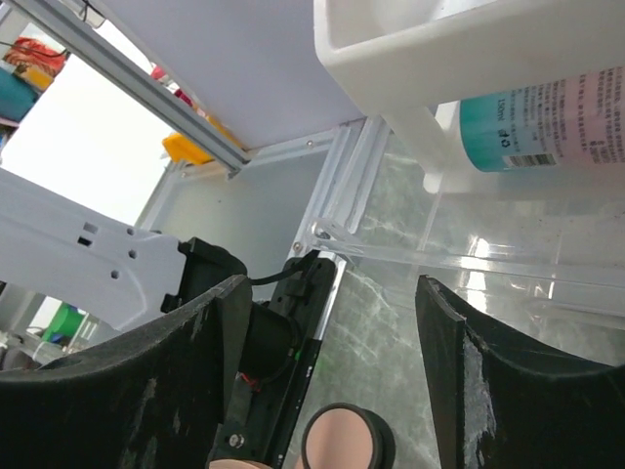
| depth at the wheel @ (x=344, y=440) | 28 cm. |
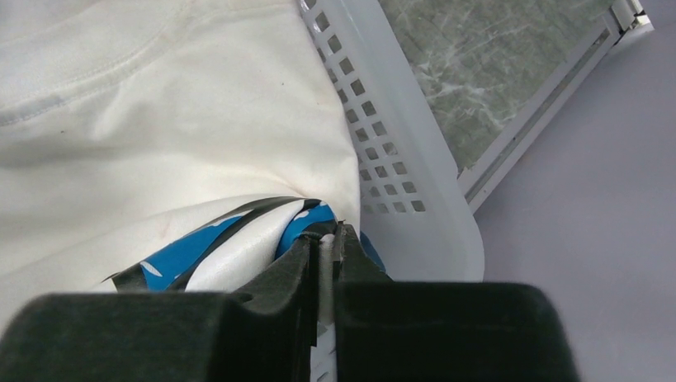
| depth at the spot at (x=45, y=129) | 17 cm. |
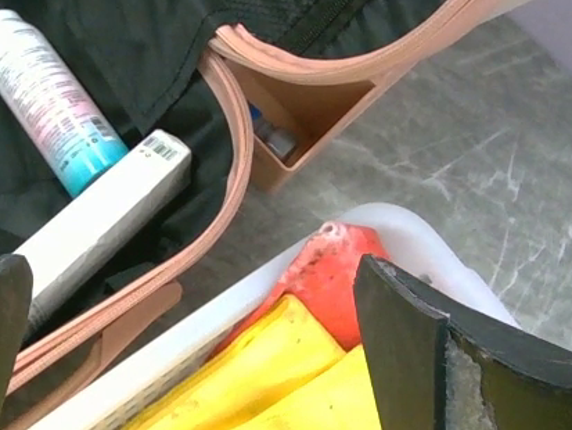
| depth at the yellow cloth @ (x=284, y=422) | 28 cm. |
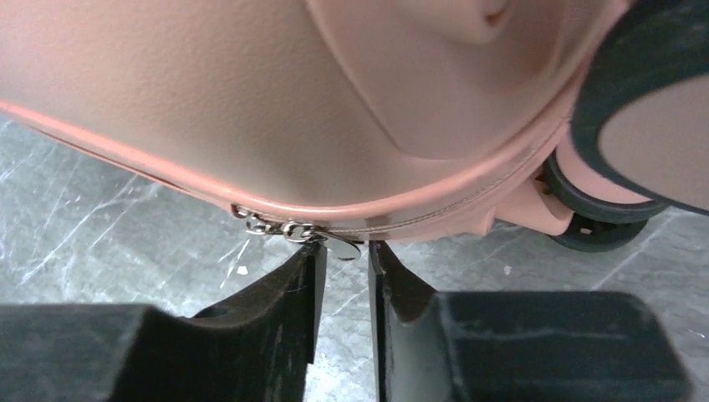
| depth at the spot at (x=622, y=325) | 3 cm. |
